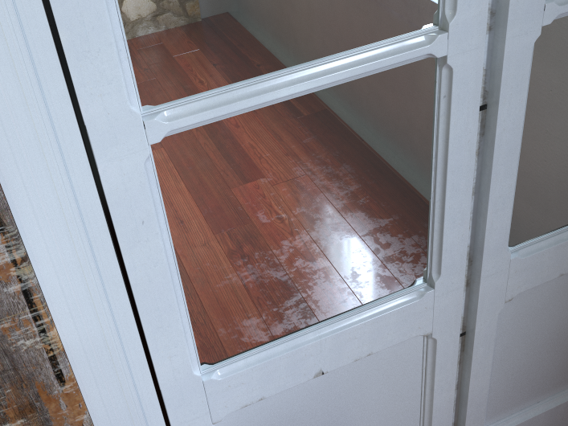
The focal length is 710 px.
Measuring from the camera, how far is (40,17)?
675 millimetres

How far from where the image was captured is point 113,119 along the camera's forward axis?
767 millimetres

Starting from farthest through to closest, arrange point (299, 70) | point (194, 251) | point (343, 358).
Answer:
point (343, 358)
point (194, 251)
point (299, 70)

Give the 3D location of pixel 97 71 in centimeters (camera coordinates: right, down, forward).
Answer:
(-19, -15, 73)

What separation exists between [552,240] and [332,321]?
0.42 m

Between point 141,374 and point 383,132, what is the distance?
18.7 inches

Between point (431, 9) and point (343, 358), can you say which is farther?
point (343, 358)

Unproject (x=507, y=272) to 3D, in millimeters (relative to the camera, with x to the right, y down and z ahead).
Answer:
(379, 101, 1234)

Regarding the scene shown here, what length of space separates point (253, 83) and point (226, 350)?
434 mm

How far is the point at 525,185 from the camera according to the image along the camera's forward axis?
1148 mm

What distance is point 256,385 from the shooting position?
44.2 inches

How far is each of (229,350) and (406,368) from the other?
1.25 feet

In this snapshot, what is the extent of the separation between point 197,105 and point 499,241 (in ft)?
1.98

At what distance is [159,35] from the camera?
750 mm

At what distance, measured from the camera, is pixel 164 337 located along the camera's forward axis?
98 cm

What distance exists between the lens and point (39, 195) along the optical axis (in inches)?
30.8

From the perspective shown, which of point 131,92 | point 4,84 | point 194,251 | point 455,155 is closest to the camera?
point 4,84

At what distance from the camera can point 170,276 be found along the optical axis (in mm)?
931

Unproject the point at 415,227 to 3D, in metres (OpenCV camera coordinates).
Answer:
(0.20, 0.02, 1.09)

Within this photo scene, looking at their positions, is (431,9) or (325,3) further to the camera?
(431,9)

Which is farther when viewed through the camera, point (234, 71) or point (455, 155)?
point (455, 155)

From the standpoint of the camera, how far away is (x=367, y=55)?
872mm

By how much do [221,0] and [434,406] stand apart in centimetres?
92
